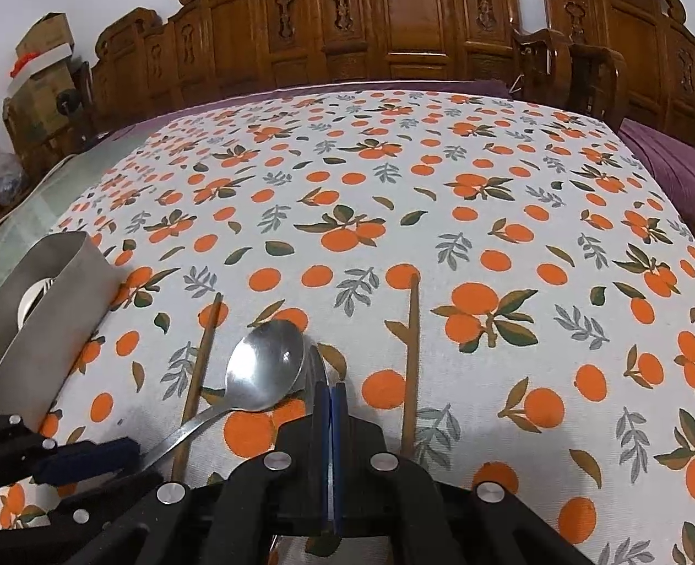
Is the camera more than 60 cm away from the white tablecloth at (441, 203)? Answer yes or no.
No
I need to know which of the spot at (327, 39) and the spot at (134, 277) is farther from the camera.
The spot at (327, 39)
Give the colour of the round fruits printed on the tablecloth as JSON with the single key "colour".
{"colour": "orange"}
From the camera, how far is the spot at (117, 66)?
122.0 cm
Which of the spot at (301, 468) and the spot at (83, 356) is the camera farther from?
The spot at (83, 356)
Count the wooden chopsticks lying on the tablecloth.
There are two wooden chopsticks on the tablecloth.
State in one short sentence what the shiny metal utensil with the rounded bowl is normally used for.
It is normally used for scooping up and eating food.
